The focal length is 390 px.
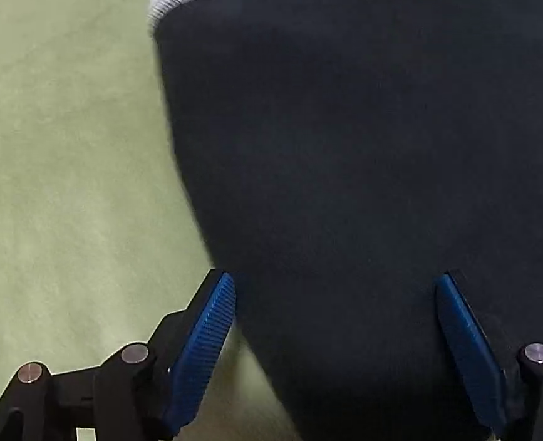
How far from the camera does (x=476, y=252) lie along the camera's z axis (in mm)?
131

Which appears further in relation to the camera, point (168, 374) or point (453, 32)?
point (453, 32)

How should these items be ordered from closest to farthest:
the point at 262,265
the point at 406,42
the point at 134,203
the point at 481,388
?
1. the point at 481,388
2. the point at 262,265
3. the point at 406,42
4. the point at 134,203

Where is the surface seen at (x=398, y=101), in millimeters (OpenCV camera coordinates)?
(54, -51, 153)

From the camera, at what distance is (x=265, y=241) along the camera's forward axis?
0.468ft

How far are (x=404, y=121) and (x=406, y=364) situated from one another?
9.7cm

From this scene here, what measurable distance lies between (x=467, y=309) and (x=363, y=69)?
0.374 ft

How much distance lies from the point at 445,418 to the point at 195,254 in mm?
121

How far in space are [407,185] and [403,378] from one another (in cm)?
7.2

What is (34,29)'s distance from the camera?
266 millimetres

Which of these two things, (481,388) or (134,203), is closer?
(481,388)

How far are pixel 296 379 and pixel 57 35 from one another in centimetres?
30.5

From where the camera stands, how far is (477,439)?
11.0cm

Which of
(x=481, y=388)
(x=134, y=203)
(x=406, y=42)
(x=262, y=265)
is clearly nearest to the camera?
(x=481, y=388)

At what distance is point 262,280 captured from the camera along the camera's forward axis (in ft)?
0.46

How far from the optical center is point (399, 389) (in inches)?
4.56

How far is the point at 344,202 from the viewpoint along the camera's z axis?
14.1 cm

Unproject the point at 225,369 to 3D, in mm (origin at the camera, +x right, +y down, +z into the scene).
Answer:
(-20, 60, 147)

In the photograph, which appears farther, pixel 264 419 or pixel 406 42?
pixel 406 42

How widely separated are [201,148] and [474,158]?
11.6 cm

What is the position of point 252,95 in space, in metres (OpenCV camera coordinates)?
(-0.009, -0.053, 0.161)

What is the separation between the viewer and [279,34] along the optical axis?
168mm

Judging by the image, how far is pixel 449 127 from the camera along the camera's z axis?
148mm
